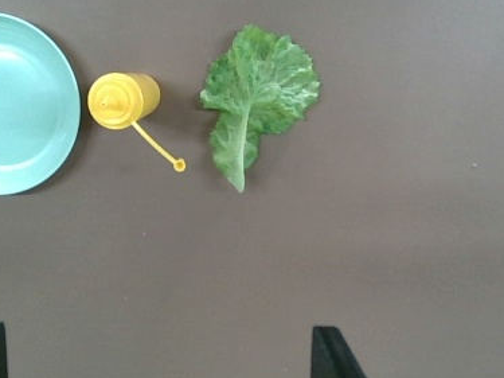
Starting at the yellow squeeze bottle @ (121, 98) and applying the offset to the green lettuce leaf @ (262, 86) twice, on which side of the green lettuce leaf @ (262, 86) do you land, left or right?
right

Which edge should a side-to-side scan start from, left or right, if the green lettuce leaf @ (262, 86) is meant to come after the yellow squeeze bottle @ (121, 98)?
left

